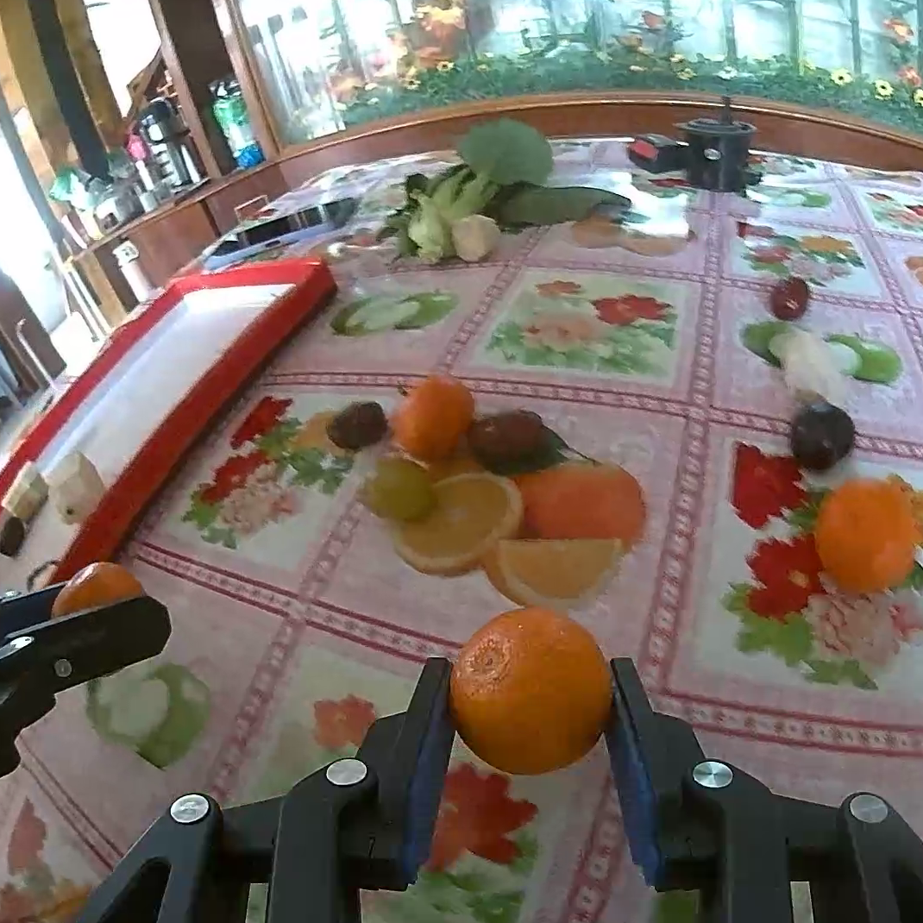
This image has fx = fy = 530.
> Please tell me whether the black pot or the green grape is farther from the camera. Answer in a sentence.
It's the black pot.
